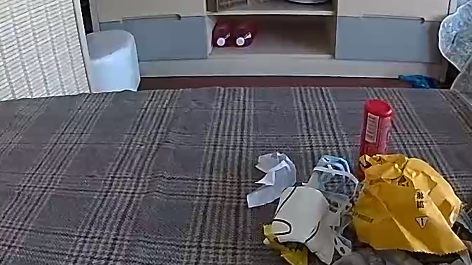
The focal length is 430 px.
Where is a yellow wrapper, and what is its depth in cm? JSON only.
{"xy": [410, 210], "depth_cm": 33.2}
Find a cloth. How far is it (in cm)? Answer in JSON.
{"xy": [35, 213], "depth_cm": 43.2}
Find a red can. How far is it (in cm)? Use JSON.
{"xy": [375, 124], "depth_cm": 45.0}
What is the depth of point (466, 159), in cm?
52.8
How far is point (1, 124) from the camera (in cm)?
61.4
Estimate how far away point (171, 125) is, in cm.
59.9
